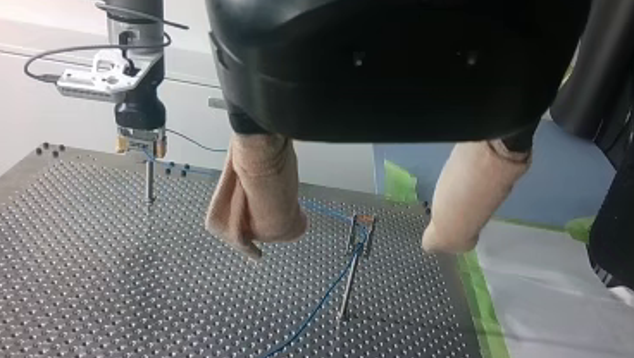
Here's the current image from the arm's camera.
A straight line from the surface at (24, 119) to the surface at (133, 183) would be 680 millimeters long.
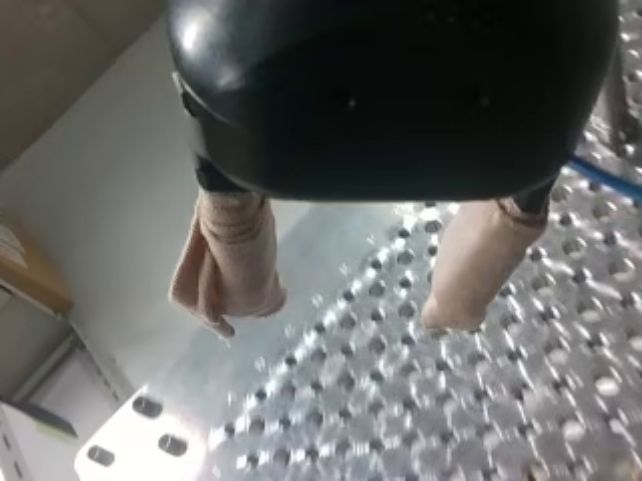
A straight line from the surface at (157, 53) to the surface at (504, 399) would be 2120 millimeters long.
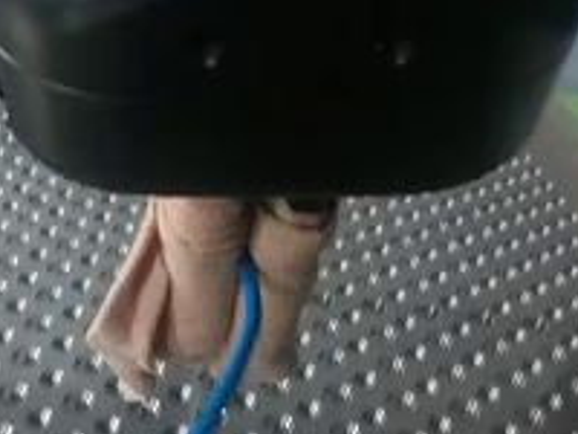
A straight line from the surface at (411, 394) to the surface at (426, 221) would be 147 millimeters long.
